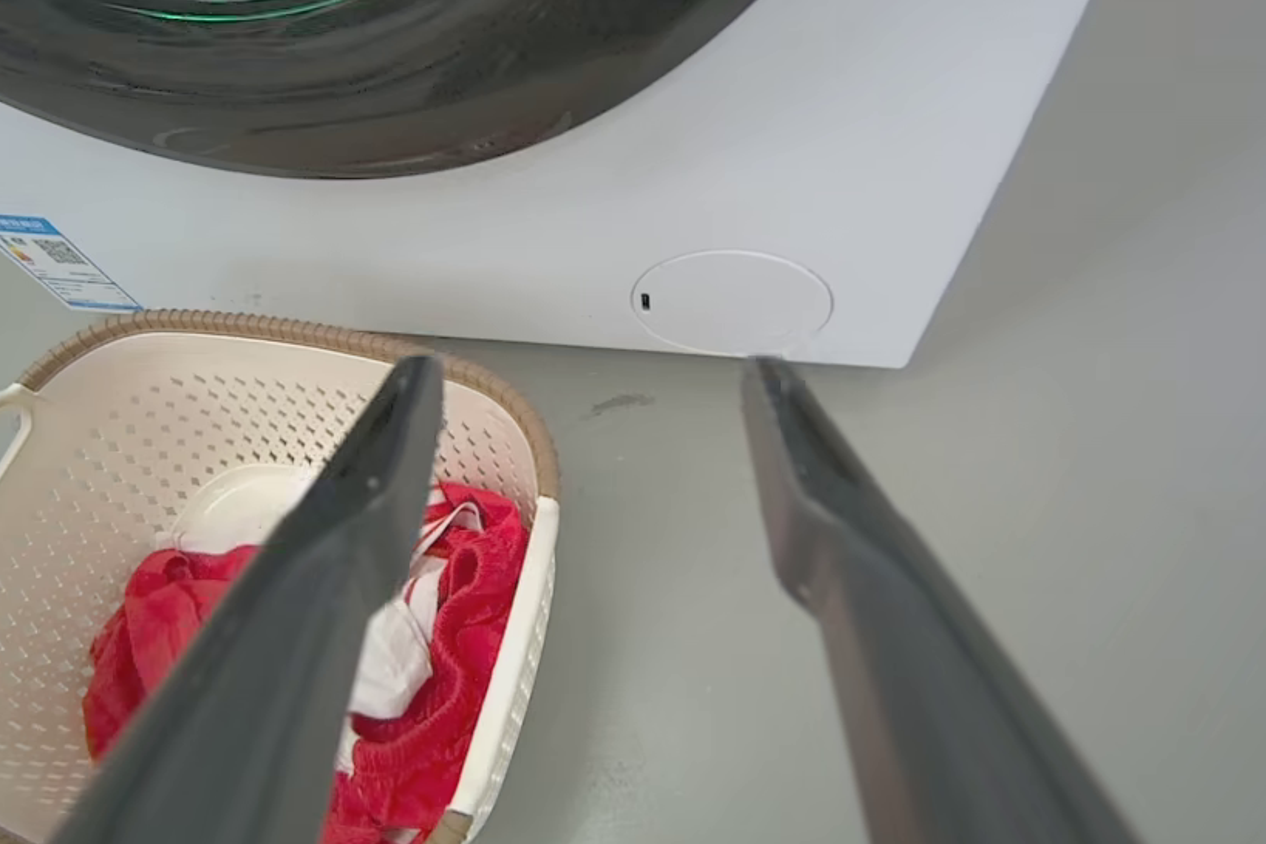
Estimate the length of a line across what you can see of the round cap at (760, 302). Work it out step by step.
Physical size ≈ 11.9 cm
Endpoints: (628, 302), (833, 302)
Size in the image = 833 − 628 = 205 px
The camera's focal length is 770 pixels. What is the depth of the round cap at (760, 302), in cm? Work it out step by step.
Depth = focal length × physical size / size in the image = 770 × 11.9 / 205 = 44.7 cm
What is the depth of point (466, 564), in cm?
41.0
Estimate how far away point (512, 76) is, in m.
0.286
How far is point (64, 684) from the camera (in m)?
0.428
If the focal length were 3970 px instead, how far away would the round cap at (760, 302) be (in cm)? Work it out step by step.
Depth = focal length × physical size / size in the image = 3970 × 11.9 / 205 = 230.5 cm
